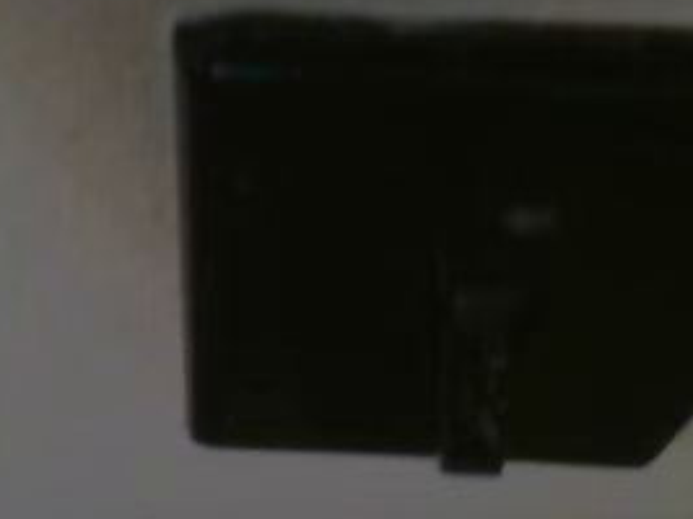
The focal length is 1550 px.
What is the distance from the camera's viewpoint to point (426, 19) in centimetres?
13.4

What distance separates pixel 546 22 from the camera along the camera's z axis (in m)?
0.135

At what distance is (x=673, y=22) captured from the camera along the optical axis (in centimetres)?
13.5

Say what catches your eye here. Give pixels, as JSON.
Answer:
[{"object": "plate", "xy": [533, 242]}, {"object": "small toggle", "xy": [478, 390]}]

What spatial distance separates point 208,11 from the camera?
133mm

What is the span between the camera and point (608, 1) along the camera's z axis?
0.434ft

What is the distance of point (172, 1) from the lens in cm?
13.1
